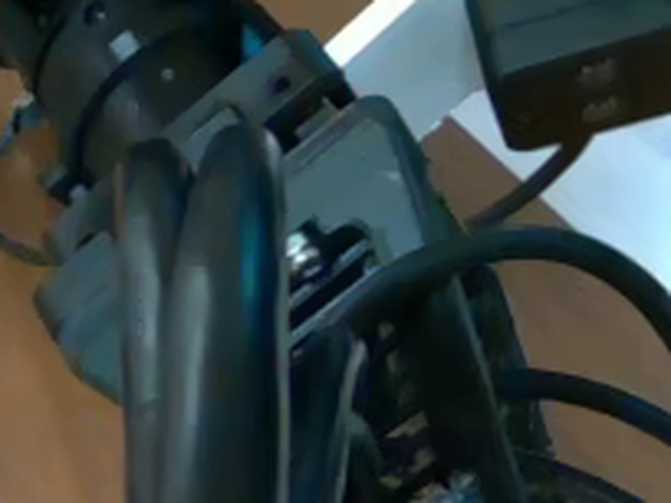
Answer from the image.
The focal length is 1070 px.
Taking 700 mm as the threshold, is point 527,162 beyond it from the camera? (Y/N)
Y
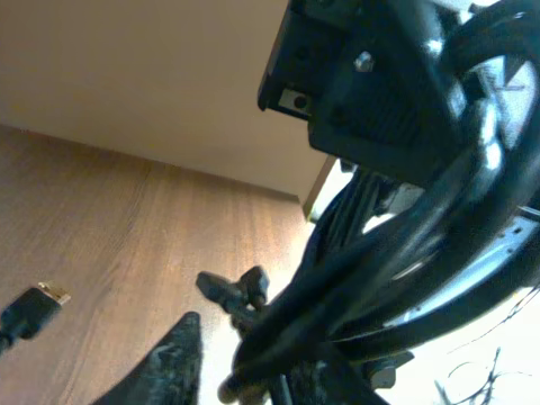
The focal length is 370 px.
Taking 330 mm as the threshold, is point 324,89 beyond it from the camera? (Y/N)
N
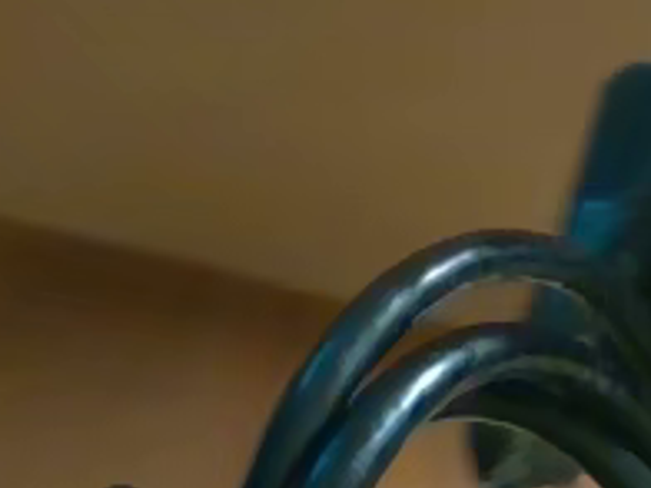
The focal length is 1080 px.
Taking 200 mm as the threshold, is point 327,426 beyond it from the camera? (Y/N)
N
